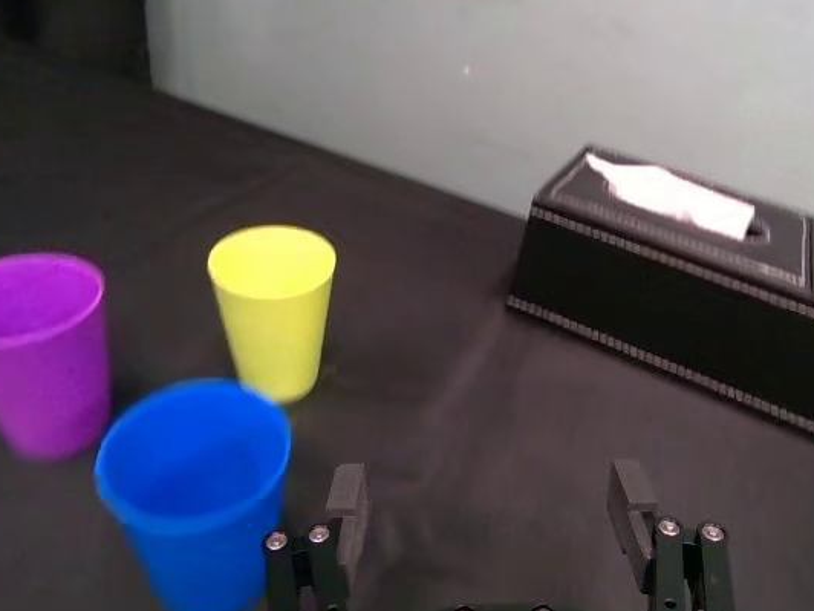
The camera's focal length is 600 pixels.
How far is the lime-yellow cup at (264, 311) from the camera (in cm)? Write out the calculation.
Actual span ≈ 5.5 cm
Edges: (217, 304), (326, 321)
Span in the image = √((326 − 217)² + (321 − 304)²) = 110 px
Depth = focal length × actual span / span in the image = 600 × 5.5 / 110 = 30.0 cm
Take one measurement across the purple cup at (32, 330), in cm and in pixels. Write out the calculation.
Actual span ≈ 9.7 cm
Edges: (32, 254), (32, 458)
Span in the image = 458 − 254 = 204 px
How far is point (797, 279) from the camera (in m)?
0.349
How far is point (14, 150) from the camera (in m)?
0.529
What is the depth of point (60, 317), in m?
0.294
